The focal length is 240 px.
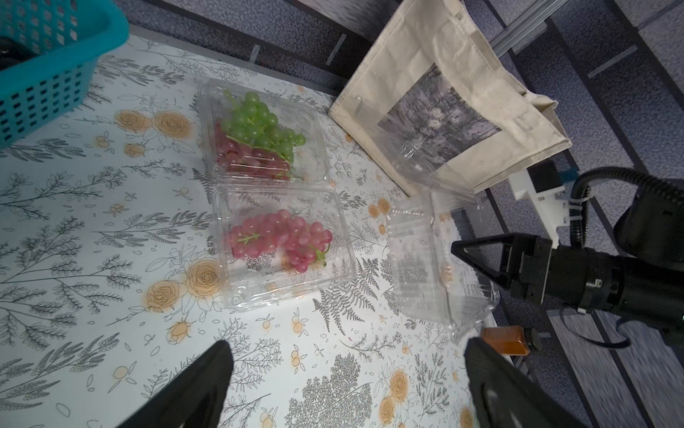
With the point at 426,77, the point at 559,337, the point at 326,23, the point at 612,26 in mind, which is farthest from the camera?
the point at 559,337

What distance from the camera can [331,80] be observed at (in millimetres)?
568

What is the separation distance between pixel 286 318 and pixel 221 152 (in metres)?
0.218

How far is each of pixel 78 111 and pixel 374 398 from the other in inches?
19.50

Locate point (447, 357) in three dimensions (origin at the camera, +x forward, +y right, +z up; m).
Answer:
(0.471, 0.200, -0.267)

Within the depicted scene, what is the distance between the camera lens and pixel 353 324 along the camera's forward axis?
1.225ft

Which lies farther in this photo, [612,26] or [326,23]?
[612,26]

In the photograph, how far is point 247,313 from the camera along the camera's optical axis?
29.1 centimetres

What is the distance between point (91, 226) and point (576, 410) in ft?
3.204

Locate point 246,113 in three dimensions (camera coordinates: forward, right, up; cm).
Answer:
(31.8, -13.1, 12.3)

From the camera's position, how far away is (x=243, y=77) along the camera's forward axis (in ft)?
1.363

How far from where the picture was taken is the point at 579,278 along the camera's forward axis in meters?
0.243

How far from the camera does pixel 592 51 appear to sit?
51.3cm

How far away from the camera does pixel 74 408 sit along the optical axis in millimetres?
192

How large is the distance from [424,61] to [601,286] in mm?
351

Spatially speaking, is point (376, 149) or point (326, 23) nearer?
point (326, 23)

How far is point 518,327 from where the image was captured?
0.520 meters

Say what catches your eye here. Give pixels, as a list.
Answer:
- empty container (414, 266)
